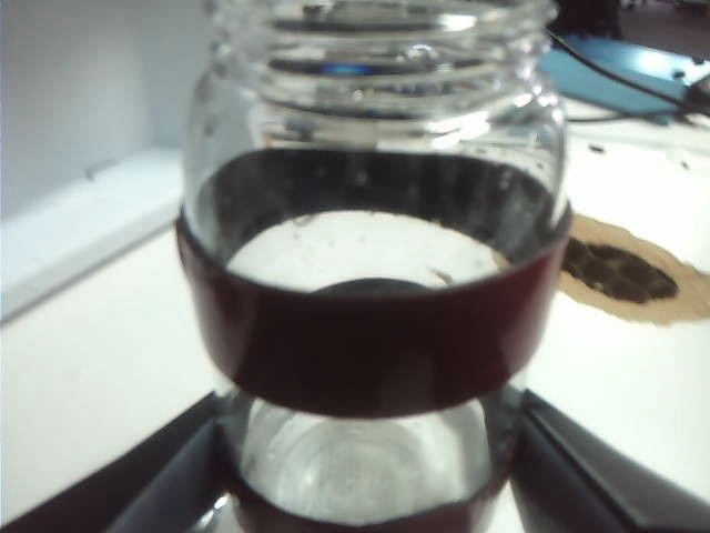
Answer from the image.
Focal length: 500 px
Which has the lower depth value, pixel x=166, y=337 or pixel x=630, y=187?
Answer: pixel x=166, y=337
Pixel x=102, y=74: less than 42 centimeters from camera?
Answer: yes
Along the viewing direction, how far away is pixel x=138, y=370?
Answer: around 22.8 centimeters
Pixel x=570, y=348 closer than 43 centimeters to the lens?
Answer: yes
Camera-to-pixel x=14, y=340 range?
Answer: around 23.9 centimeters
